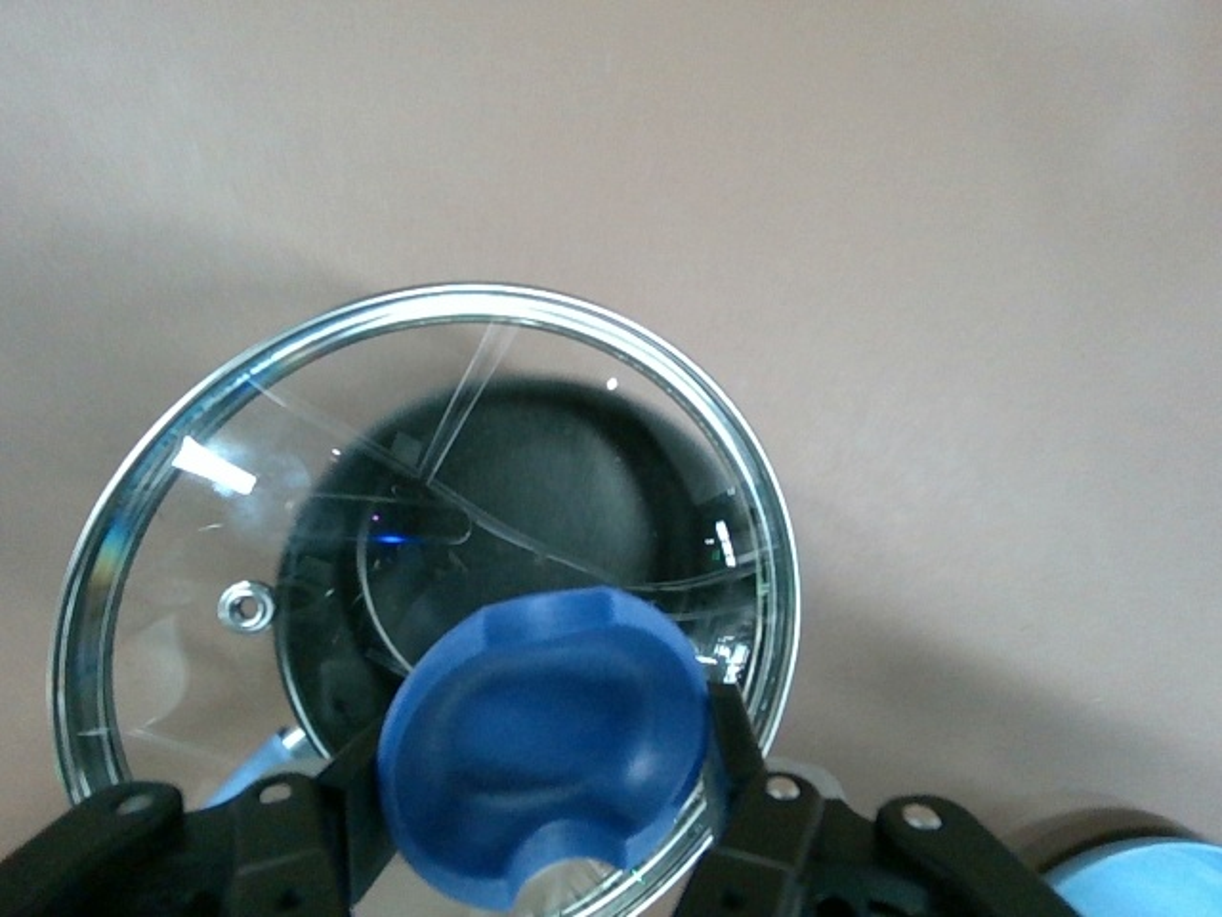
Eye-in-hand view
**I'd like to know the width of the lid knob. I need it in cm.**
5.9 cm

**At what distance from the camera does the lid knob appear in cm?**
13.5 cm

